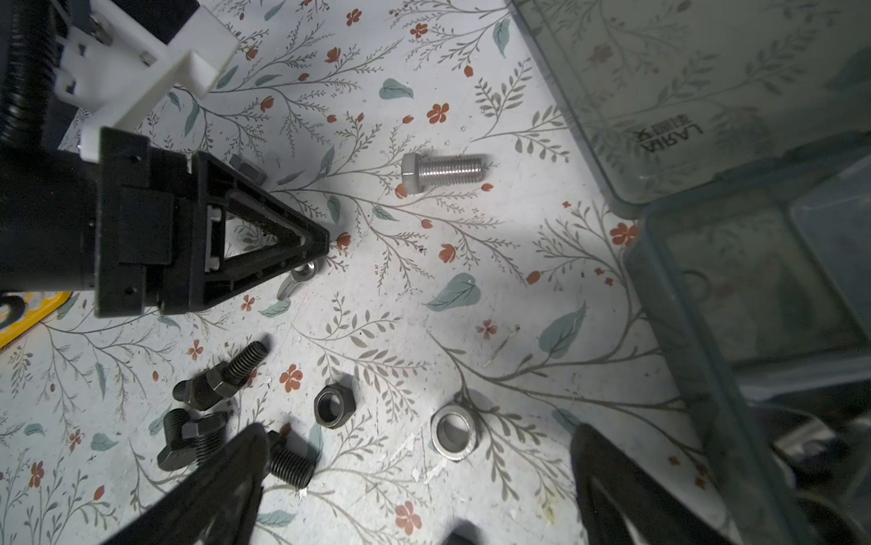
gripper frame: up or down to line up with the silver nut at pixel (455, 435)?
down
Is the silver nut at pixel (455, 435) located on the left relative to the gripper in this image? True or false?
false
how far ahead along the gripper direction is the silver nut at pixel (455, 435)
roughly 1.6 inches
